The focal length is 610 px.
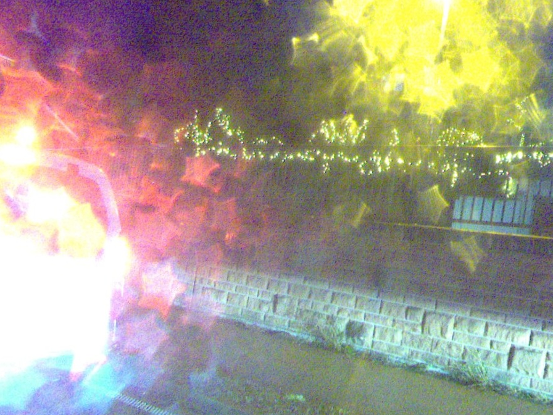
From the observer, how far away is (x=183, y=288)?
10.0 m

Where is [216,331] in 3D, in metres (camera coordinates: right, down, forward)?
(-0.86, 1.78, 9.20)

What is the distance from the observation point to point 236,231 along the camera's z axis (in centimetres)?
942

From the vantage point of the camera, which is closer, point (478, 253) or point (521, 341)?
point (521, 341)

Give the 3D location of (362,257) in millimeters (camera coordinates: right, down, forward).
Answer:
(1131, 627, 7871)

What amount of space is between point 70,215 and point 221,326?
16.5 feet

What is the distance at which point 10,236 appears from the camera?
406 centimetres

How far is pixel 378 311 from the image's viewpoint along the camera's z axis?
7.61 m

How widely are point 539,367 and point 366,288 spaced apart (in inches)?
95.2

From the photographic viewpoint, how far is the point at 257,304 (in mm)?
8929

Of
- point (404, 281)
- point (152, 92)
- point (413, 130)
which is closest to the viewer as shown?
point (404, 281)

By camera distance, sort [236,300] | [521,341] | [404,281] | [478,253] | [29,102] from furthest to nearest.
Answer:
[236,300], [404,281], [478,253], [521,341], [29,102]

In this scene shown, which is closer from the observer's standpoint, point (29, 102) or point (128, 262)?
point (29, 102)

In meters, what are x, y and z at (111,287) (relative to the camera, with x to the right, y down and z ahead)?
(-1.18, 0.57, 4.69)

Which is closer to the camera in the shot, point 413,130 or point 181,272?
point 181,272

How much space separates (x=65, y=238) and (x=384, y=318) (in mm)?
4334

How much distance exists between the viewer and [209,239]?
32.3ft

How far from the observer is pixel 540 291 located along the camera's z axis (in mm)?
6268

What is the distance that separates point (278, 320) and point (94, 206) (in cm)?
450

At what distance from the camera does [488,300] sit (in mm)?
6646

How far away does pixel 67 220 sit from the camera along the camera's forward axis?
4379 millimetres

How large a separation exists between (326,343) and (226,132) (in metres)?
14.7

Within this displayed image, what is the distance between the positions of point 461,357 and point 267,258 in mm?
3299
